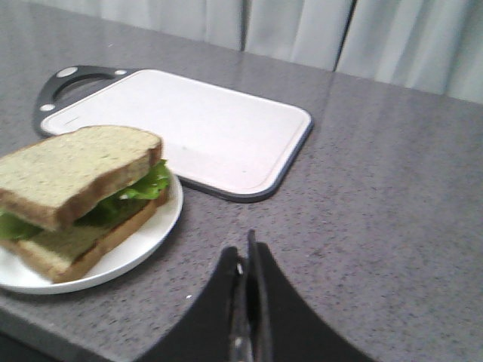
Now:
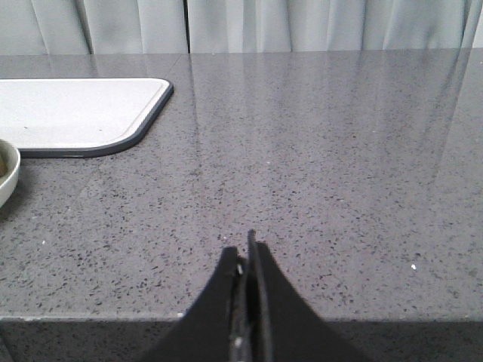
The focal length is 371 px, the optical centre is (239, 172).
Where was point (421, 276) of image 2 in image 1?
out of view
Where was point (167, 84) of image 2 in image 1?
[308, 119]
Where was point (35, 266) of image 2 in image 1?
hidden
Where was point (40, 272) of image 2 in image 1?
hidden
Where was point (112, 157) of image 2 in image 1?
[249, 207]
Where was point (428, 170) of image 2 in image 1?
out of view
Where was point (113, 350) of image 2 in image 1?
out of view
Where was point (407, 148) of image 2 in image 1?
out of view
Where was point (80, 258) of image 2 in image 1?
hidden
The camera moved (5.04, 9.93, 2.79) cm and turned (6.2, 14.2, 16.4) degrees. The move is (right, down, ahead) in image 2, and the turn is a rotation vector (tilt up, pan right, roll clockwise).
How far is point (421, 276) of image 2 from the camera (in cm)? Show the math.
Match in image 1: out of view, so can't triangulate
Estimated depth ≈ 21.1 cm
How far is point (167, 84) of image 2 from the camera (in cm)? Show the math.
Match in image 1: (308, 119)
Lens distortion: small
With the camera's turn undone = (308, 119) rotated by (-6.2, -14.2, -16.4) degrees = (204, 156)
Parallax in y = 156 - 84 = 72 px
Pixels from centre = 156 - 172 = -16 px
Depth = (focal length × move down - pixels from centre × move ahead) / parallax = (371 × 9.93 - (-16) × 2.79) / 72 = (3684.03 - (-44.64)) / 72 = 3728.67 / 72 = 51.8 cm
